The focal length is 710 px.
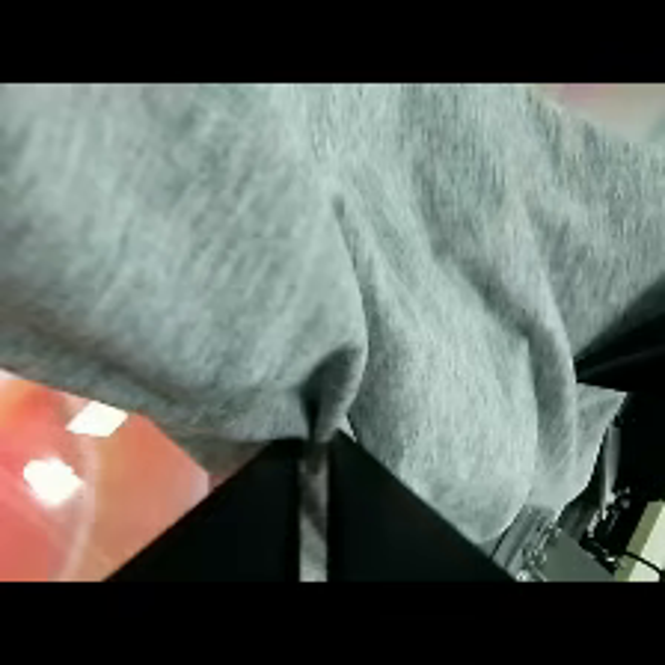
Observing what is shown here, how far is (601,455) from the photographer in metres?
0.538

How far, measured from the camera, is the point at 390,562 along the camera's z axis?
10.3 cm

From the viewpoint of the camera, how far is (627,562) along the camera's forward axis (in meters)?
0.615

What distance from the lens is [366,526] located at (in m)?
0.114

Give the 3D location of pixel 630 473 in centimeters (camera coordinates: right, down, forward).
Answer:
(25.8, 10.4, 57.4)

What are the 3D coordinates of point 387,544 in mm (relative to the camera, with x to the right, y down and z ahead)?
(12, 30, 108)

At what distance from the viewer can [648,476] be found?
56.5 centimetres

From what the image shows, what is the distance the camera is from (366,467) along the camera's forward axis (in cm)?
13.8

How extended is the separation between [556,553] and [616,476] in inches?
6.06

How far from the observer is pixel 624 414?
0.535m

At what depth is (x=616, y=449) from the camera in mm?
551

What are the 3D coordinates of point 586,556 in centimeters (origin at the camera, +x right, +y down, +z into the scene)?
(17.7, 13.7, 45.7)

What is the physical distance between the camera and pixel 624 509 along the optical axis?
620 mm
